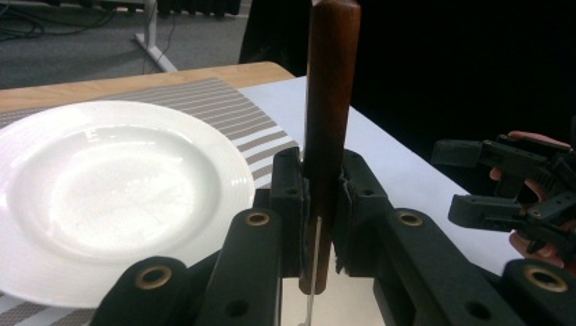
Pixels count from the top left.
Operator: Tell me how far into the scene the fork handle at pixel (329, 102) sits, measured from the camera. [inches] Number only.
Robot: 3
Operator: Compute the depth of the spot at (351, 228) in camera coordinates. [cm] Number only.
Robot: 8
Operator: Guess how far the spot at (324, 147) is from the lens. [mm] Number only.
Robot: 84
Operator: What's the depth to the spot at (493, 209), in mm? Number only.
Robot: 198
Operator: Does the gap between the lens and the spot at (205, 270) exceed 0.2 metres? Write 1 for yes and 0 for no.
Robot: 0
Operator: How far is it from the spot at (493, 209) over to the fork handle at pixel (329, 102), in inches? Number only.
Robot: 7
